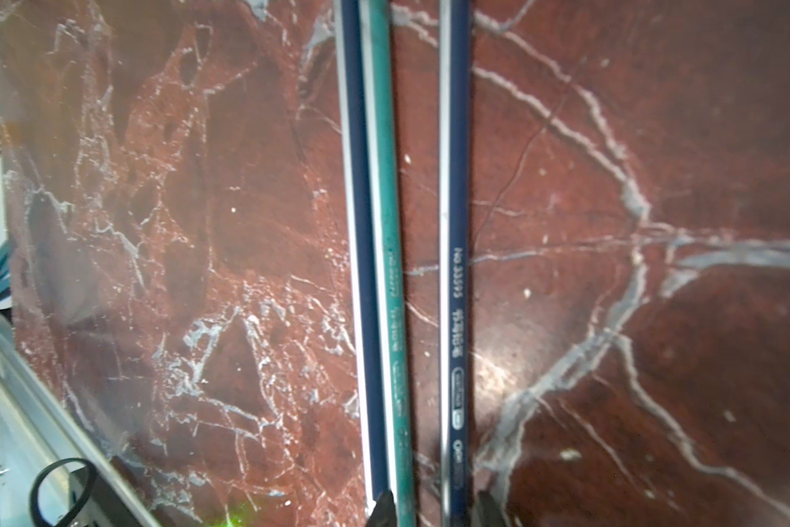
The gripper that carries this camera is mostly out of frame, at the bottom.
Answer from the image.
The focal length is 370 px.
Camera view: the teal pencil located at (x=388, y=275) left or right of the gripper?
Left
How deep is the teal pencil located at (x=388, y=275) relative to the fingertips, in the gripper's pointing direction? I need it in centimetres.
About 3 centimetres
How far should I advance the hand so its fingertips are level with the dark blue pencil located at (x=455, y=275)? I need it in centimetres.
About 2 centimetres
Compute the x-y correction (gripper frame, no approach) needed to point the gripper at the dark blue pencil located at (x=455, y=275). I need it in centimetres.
Right: 1 centimetre, then up: 5 centimetres
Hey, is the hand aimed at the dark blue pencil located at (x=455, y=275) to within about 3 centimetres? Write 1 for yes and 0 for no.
0
